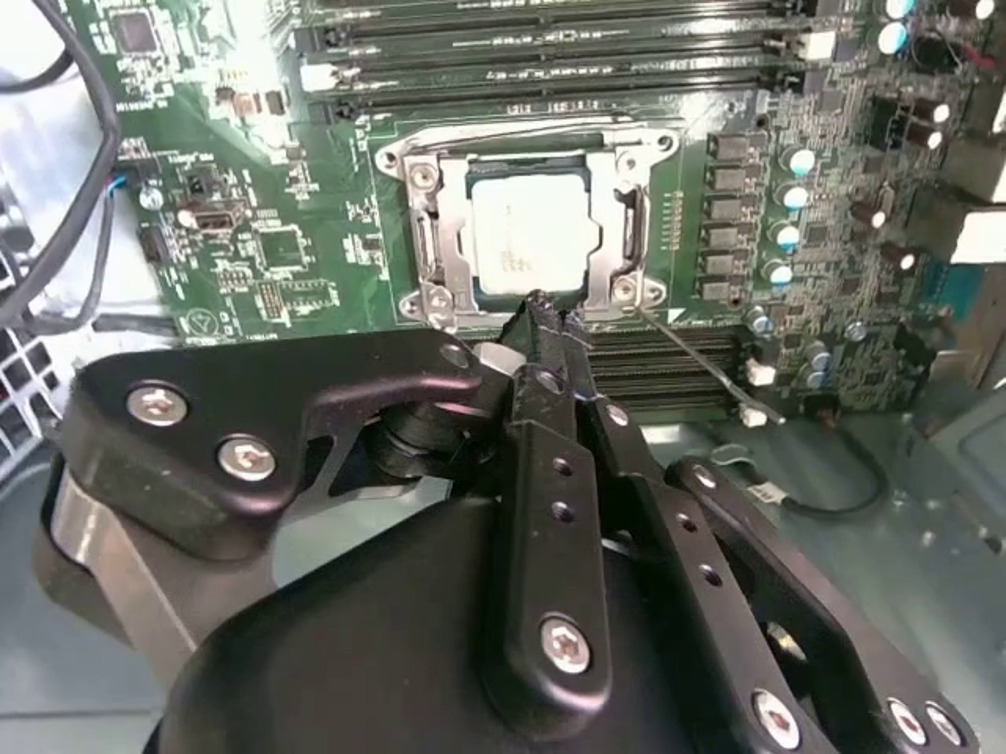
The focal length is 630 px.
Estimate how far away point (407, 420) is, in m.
0.106
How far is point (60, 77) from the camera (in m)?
0.211
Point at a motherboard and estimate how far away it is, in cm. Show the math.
Location: (731, 168)
Edges: (137, 205), (995, 205)
Apparent size = 995 − 137 = 858 px
Physical size ≈ 28.7 cm
Depth = focal length × physical size ÷ apparent size = 630 × 28.7 ÷ 858 = 21.1 cm
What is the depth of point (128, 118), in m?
0.208
